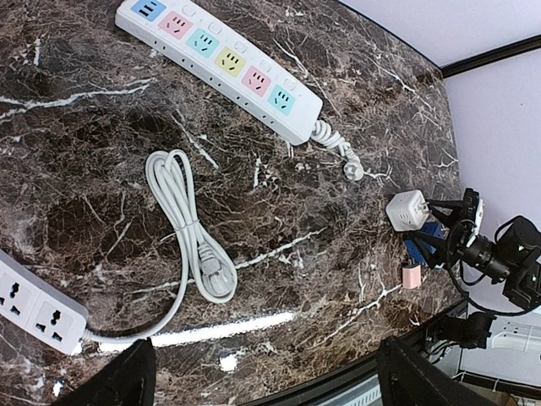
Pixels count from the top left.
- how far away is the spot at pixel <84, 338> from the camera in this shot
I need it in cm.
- Approximately 23.8 cm
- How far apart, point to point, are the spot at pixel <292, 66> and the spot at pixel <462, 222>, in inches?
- Approximately 14.3 in
